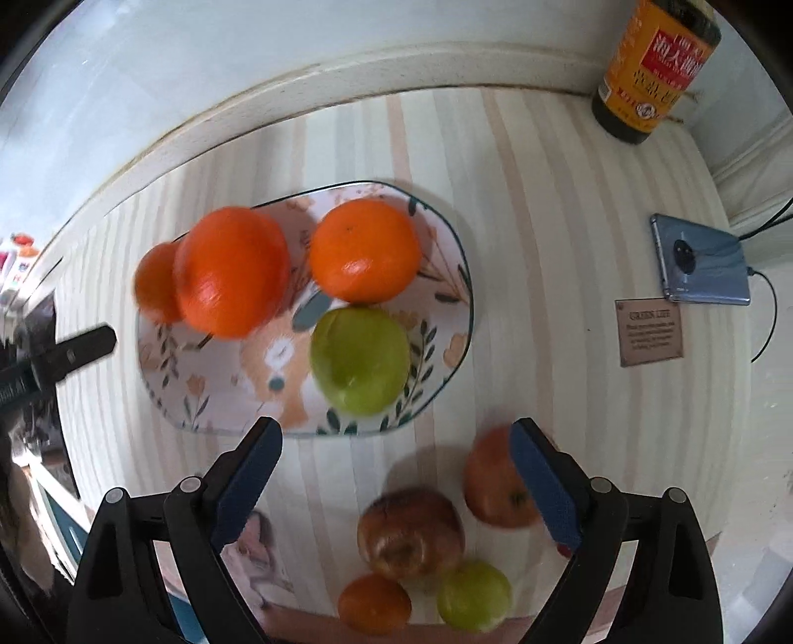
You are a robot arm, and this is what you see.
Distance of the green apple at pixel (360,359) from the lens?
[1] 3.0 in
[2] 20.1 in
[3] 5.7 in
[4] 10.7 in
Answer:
3
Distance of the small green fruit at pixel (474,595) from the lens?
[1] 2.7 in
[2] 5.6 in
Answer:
2
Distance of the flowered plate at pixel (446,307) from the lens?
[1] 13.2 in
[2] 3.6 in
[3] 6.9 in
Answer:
3
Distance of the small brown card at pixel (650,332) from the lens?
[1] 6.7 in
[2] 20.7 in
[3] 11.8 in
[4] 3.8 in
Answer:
1
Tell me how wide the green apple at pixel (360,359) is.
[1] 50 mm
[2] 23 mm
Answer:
1
